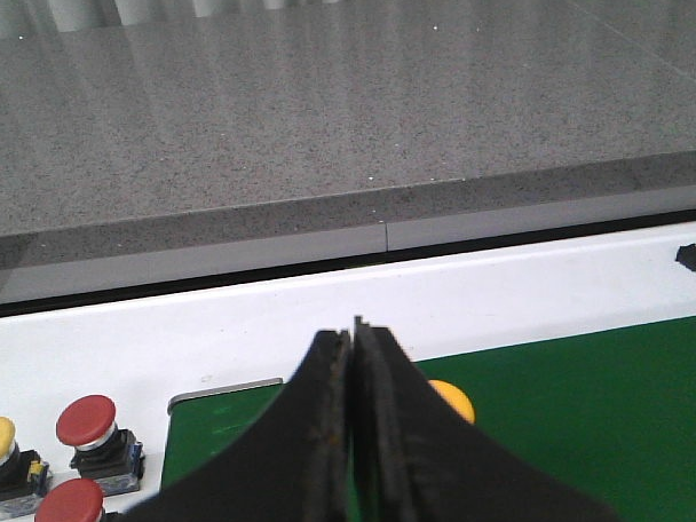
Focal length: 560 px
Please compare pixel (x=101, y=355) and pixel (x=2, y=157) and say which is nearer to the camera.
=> pixel (x=101, y=355)
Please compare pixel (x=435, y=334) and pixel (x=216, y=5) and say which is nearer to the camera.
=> pixel (x=435, y=334)
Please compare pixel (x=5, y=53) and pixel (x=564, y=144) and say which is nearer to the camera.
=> pixel (x=564, y=144)
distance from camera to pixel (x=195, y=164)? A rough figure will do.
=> ~581 mm
